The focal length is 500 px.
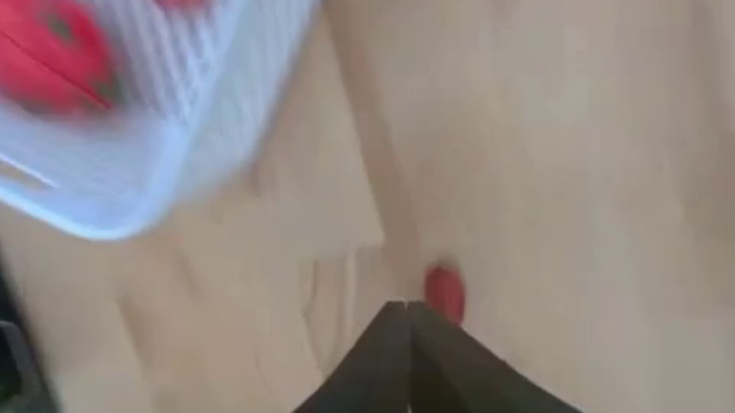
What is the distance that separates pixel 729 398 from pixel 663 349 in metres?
0.034

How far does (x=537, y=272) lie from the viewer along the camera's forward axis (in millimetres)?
208

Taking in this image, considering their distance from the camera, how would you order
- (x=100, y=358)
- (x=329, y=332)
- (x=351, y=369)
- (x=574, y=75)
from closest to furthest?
(x=351, y=369) < (x=574, y=75) < (x=329, y=332) < (x=100, y=358)

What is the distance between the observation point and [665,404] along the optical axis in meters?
0.207

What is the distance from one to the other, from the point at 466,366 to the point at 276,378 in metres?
0.183

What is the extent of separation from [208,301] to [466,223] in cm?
12.6

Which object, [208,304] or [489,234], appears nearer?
[489,234]

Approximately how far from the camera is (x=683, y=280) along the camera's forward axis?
0.653ft

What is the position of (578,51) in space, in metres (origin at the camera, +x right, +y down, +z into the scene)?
(0.081, -0.059, 0.194)

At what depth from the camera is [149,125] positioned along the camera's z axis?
21.6 centimetres

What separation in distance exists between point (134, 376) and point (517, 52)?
9.28 inches

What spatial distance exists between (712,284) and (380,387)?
189 millimetres

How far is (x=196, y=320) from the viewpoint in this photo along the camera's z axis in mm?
238

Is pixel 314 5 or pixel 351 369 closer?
pixel 351 369

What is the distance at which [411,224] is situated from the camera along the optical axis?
21.4 centimetres

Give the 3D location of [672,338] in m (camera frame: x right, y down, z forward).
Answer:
(0.126, 0.054, 0.203)

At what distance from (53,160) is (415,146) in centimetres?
13.6

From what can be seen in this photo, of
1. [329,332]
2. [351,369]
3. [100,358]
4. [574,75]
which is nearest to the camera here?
[351,369]

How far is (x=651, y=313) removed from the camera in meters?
0.203

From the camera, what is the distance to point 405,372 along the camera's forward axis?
71 millimetres

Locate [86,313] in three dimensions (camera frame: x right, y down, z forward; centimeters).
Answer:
(-14.2, 5.5, 24.8)

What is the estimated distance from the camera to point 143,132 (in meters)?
0.215

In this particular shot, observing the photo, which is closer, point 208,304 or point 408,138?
point 408,138
